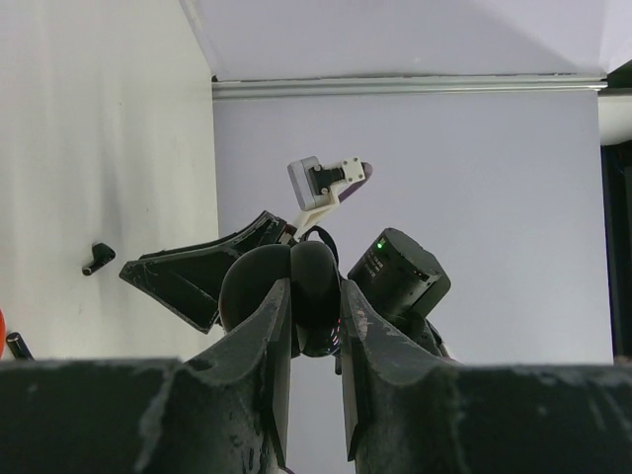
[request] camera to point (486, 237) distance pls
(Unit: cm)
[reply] It's about 90 centimeters away.
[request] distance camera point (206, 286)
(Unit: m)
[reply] That's 0.29 meters.
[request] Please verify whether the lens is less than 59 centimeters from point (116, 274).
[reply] yes
